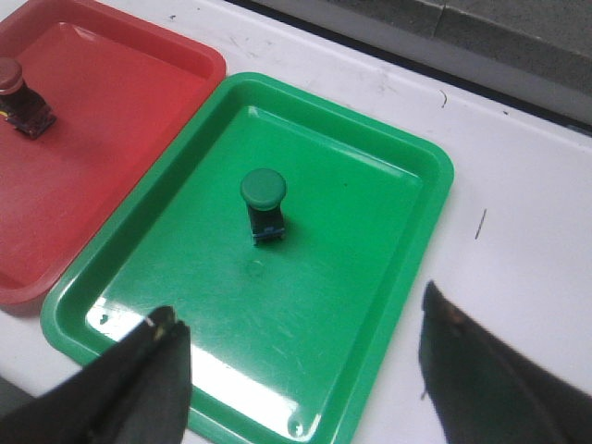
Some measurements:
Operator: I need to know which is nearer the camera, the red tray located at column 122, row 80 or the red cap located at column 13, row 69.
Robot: The red cap
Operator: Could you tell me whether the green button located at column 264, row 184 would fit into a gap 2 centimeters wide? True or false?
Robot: False
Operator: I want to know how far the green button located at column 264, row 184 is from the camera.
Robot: 37.1 centimeters
